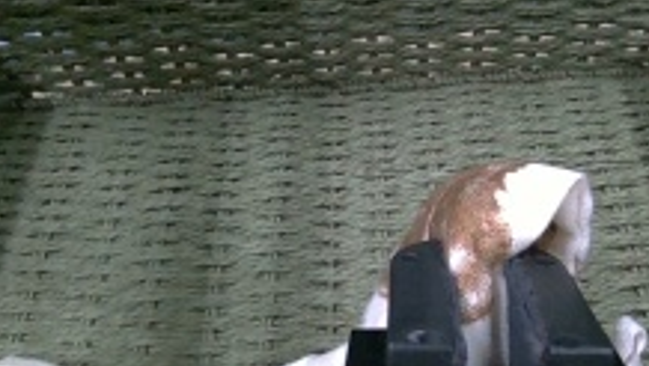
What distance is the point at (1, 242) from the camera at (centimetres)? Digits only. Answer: 31.1
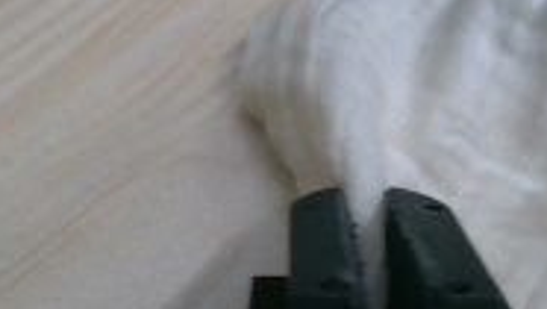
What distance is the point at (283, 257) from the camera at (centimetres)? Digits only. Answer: 12.2
